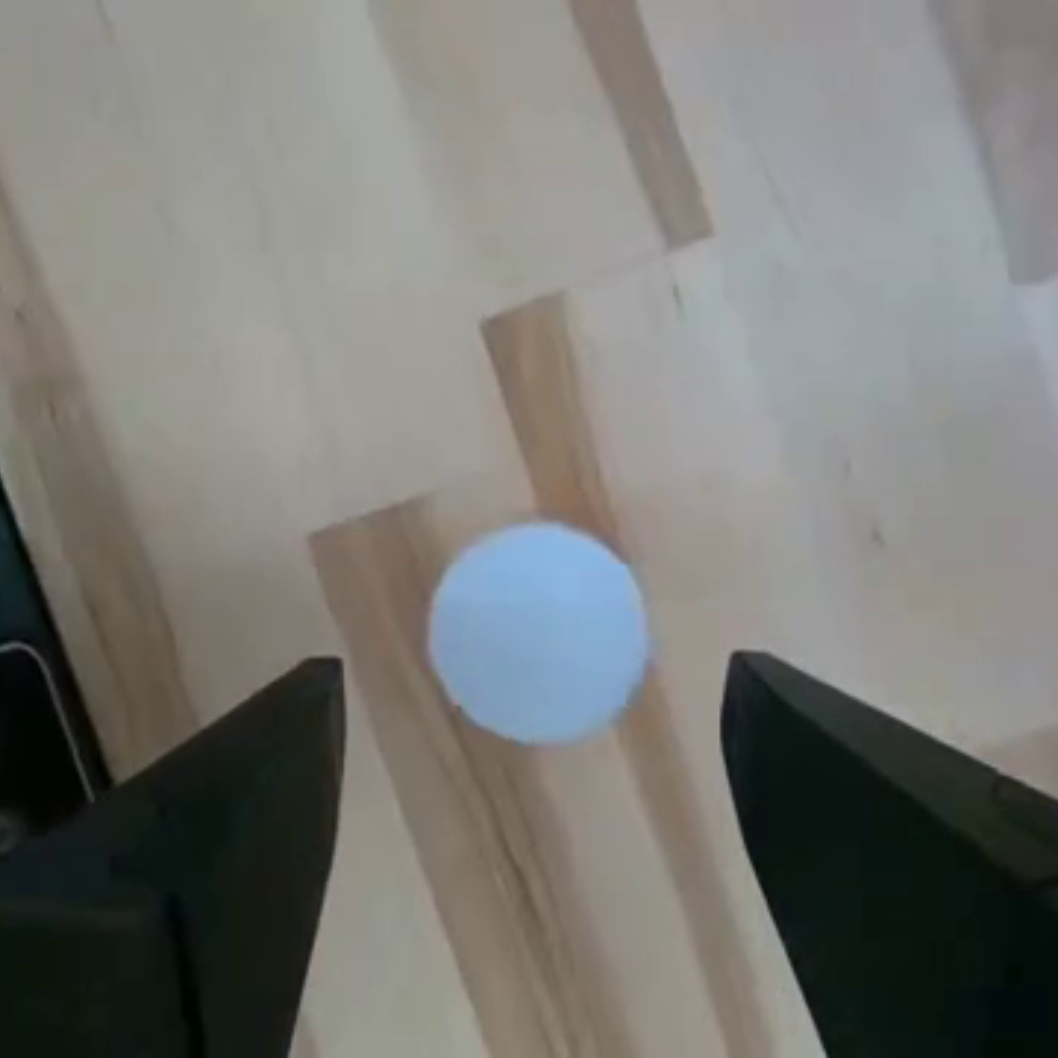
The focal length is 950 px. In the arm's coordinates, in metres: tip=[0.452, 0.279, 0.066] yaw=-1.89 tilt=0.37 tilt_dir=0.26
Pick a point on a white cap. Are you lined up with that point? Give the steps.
White cap: pixel (542, 630)
Spot straight below the gripper: (540, 686)
Error right in the picture ≈ 0.000 m
Error up in the picture ≈ 0.006 m
Picture right, in the arm's axes = (cos(yaw), sin(yaw)) = (cos(-1.89), sin(-1.89)) = (-0.314, -0.949)
Picture up, in the arm's axes = (-sin(yaw), cos(yaw)) = (0.949, -0.314)
Move = error right * picture right + error up * picture up = 0.000 * (-0.314, -0.949) + 0.006 * (0.949, -0.314) = (0.006, -0.002) m
Target = tip + move = (0.452, 0.279) + (0.006, -0.002) = (0.458, 0.277) m
Length of the move = sqrt(0.006^2 + (-0.002)^2) = 0.006 m
Lined up (within 0.02 m)? 0.006 < 0.02, so yes
